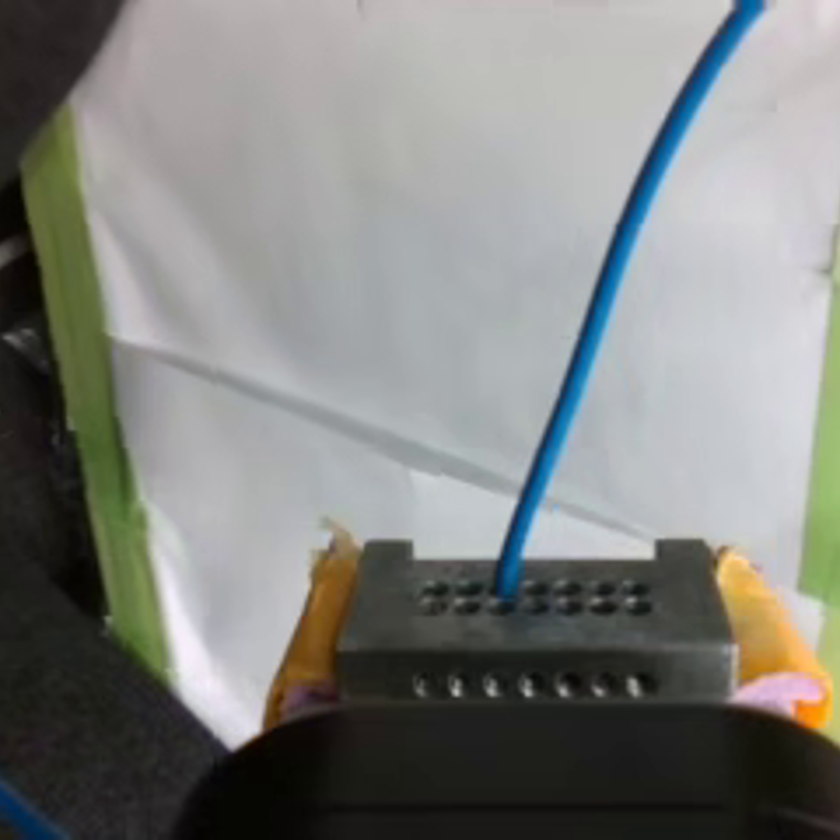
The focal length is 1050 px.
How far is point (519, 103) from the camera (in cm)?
37.5
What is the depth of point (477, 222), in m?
0.40
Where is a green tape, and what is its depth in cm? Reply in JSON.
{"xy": [50, 169], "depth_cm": 53.2}
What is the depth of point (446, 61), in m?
0.39
